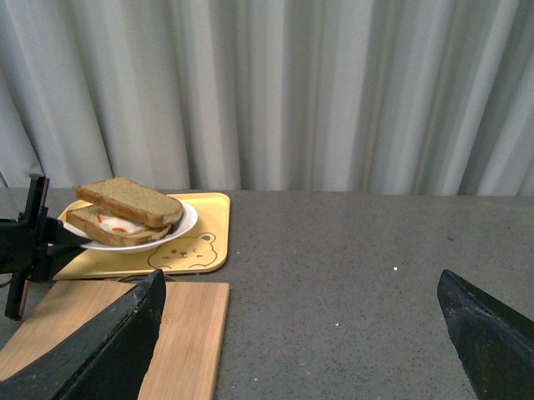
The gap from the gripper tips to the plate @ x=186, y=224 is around forty-five centimetres.
